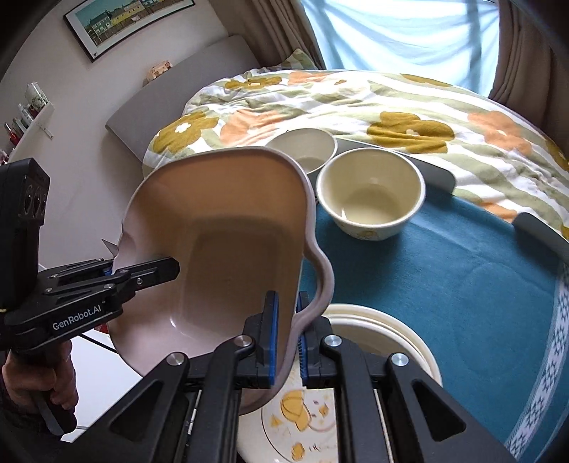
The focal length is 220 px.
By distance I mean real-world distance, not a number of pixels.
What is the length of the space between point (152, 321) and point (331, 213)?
0.592 ft

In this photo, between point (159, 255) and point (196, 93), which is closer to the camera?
point (159, 255)

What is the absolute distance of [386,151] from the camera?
207 mm

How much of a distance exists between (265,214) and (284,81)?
1020mm

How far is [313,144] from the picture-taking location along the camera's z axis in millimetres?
280

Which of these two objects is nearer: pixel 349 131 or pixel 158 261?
pixel 158 261

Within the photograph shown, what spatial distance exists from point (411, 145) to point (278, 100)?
0.55 meters

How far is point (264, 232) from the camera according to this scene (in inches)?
6.43

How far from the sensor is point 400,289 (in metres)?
0.19

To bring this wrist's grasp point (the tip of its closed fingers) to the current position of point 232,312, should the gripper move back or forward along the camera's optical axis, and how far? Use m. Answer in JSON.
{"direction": "forward", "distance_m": 0.026}

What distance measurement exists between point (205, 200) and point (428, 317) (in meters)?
0.22

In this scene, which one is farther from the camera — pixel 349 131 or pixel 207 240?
pixel 349 131

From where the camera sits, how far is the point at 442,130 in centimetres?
46.1

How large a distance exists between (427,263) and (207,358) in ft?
0.69

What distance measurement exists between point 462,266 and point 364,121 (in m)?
0.56

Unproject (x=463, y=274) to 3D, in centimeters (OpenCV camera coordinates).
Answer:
(18.3, 3.2, 16.7)

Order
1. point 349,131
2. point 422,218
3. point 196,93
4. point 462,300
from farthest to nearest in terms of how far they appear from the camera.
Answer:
point 196,93
point 349,131
point 422,218
point 462,300

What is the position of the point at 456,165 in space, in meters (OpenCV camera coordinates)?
(0.416, -0.190, 0.386)

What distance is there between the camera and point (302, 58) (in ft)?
3.19

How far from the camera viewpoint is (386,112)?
55.1 centimetres

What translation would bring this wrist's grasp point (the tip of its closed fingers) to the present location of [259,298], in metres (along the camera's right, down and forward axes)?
(-0.019, 0.003, 0.023)

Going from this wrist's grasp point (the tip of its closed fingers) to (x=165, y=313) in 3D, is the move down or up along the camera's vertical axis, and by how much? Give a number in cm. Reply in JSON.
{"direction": "down", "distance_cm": 2.2}

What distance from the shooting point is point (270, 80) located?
870mm

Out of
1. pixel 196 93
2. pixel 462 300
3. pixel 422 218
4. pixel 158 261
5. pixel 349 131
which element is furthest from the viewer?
pixel 196 93

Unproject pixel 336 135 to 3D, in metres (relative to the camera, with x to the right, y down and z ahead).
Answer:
(0.150, -0.315, 0.571)

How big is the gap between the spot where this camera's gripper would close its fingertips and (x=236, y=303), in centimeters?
4.7

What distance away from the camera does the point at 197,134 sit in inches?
27.46
